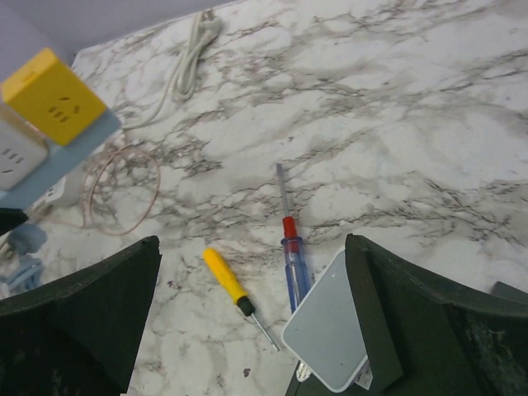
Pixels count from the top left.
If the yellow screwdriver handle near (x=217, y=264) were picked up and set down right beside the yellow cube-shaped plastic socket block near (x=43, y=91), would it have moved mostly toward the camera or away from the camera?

toward the camera

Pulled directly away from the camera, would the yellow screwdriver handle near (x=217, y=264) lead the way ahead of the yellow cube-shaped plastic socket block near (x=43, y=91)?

yes

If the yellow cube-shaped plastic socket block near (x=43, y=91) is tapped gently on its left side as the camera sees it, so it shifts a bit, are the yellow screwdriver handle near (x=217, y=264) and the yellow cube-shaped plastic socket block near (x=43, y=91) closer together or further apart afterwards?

closer together

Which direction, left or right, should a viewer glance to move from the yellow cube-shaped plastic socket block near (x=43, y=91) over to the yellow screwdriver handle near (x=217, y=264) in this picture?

right

